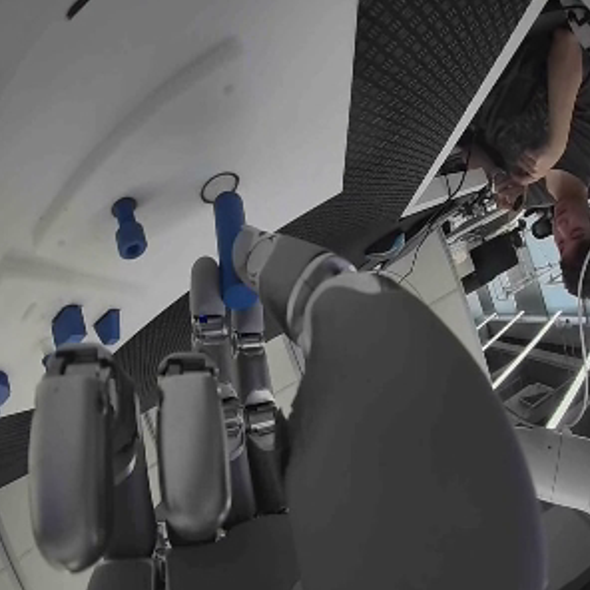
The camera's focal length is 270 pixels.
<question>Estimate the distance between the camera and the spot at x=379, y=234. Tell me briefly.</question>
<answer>522mm, roughly.</answer>
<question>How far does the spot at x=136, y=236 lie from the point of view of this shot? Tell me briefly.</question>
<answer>Close to 107mm.</answer>
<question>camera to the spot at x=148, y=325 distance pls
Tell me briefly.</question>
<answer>Somewhere near 270mm.</answer>
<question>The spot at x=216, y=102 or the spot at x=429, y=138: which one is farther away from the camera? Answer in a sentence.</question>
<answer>My answer is the spot at x=429, y=138.</answer>
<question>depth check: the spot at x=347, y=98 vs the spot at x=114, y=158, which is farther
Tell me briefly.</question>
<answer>The spot at x=347, y=98, I'd say.</answer>
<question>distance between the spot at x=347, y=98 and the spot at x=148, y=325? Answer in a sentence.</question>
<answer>My estimate is 257mm.</answer>
